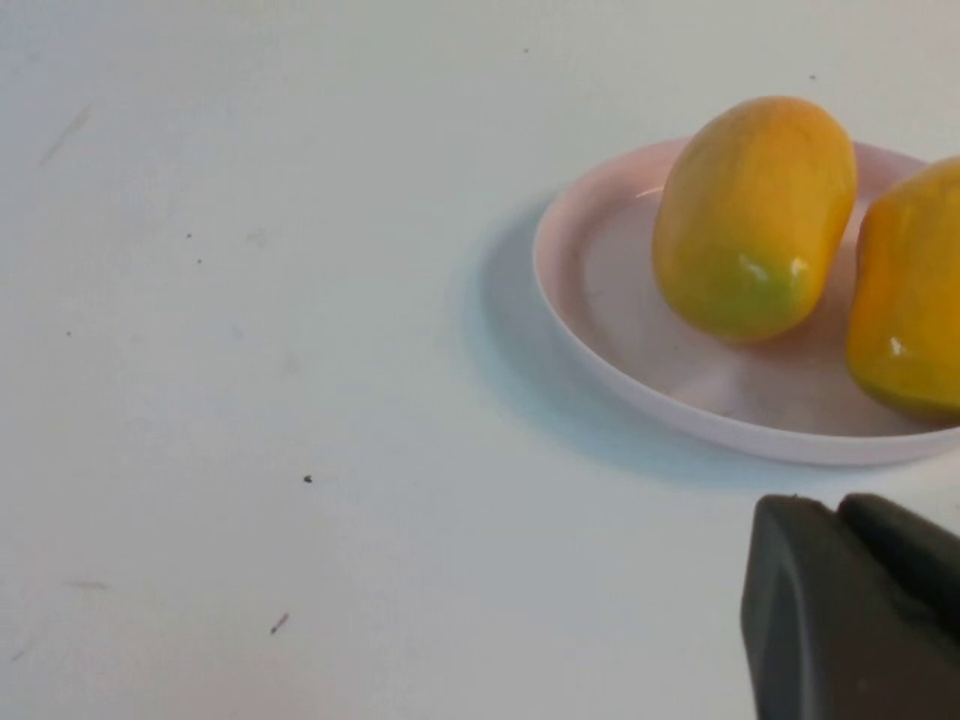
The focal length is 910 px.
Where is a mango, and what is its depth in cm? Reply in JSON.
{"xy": [758, 198], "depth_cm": 28.7}
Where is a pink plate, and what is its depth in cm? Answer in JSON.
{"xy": [782, 401], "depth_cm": 30.5}
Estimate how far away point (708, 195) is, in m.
0.296
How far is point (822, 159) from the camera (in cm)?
30.4
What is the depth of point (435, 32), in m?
0.555
